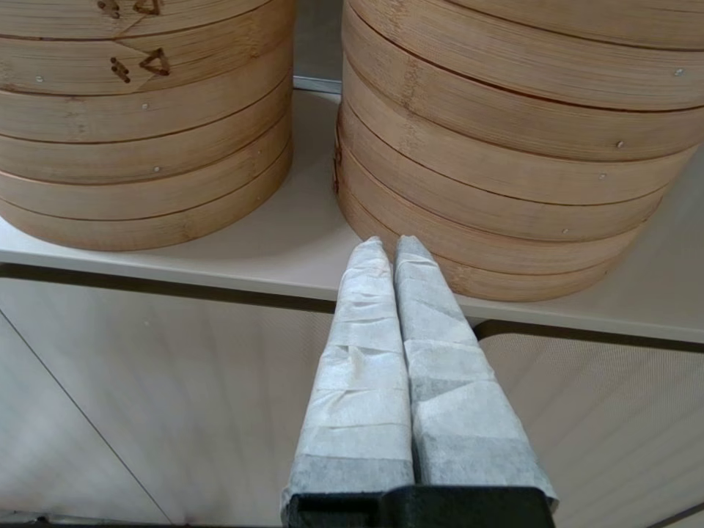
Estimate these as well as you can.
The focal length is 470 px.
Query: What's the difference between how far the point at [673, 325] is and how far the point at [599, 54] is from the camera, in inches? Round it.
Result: 5
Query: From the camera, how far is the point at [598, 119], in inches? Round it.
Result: 9
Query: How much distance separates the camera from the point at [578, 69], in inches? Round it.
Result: 8
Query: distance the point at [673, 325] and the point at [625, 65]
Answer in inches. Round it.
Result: 8
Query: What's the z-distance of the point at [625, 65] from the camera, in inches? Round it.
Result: 8
